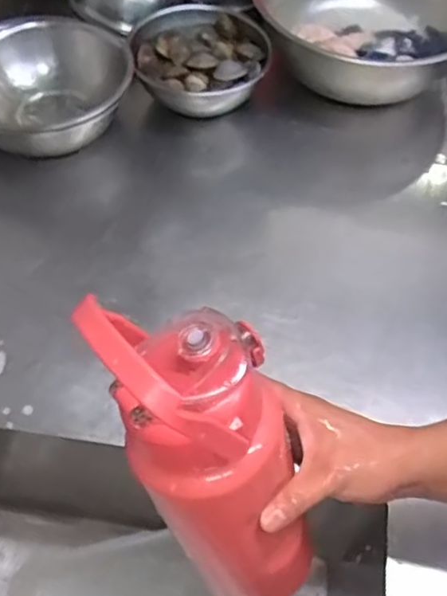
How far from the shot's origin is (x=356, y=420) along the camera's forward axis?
433mm

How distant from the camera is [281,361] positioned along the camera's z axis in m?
0.634

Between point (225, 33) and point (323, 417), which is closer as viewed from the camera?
point (323, 417)

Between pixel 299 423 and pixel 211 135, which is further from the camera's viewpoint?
pixel 211 135

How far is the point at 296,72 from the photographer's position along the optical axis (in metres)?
0.812

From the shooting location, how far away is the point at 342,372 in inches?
24.96

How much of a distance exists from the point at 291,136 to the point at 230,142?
0.091m

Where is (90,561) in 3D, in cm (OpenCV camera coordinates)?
(-17.2, 34.2, 78.8)

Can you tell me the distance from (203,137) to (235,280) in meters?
0.229

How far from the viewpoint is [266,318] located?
0.673 metres

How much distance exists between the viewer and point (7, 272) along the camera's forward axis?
2.304ft

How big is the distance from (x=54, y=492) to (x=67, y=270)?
1.333ft

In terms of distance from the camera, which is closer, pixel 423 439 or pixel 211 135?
pixel 423 439

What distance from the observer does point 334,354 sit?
0.639 m

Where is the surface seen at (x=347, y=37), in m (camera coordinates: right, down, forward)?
(0.176, -0.369, 0.851)

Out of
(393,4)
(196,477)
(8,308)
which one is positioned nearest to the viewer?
(196,477)

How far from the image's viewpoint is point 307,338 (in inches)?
25.78

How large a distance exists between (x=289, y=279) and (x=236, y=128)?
24.9 centimetres

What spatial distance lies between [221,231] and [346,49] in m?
0.340

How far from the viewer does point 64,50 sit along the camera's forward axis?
2.569 ft

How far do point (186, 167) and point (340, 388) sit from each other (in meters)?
0.351

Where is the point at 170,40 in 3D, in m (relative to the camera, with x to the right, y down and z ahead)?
(-0.072, -0.356, 0.837)

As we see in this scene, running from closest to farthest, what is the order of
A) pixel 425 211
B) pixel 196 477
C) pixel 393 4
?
1. pixel 196 477
2. pixel 425 211
3. pixel 393 4
